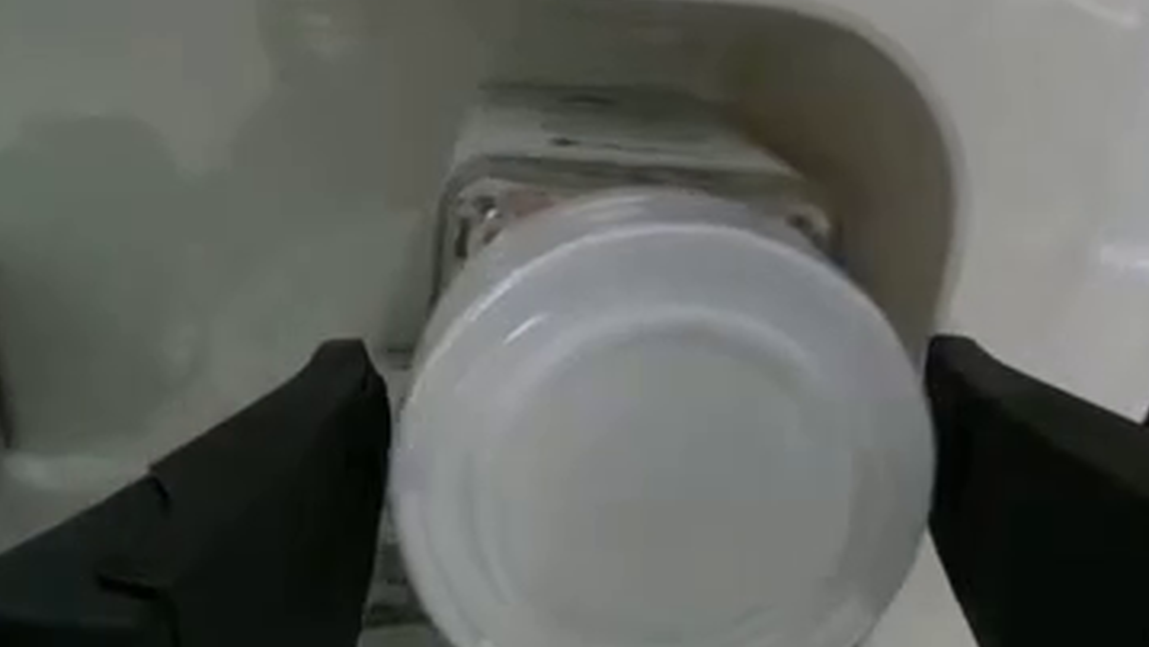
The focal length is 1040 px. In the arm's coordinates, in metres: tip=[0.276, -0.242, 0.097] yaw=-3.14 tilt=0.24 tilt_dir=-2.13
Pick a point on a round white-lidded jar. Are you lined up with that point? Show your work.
Round white-lidded jar: at (664, 450)
Spot straight below the gripper: (646, 395)
Gap right in the image: about -0.004 m
Gap up in the image: about 0.003 m
Image right, in the arm's axes = (cos(yaw), sin(yaw)) = (cos(-3.14), sin(-3.14)) = (-1.000, -0.002)
Image up, in the arm's axes = (-sin(yaw), cos(yaw)) = (0.002, -1.000)
Move = gap right * image right + gap up * image up = -0.004 * (-1.000, -0.002) + 0.003 * (0.002, -1.000) = (0.004, -0.003) m
Goal = tip + move = (0.276, -0.242) + (0.004, -0.003) = (0.280, -0.245) m
Length of the move = sqrt(0.004^2 + (-0.003)^2) = 0.005 m
Lined up (within 0.02 m)? 0.005 < 0.02, so yes
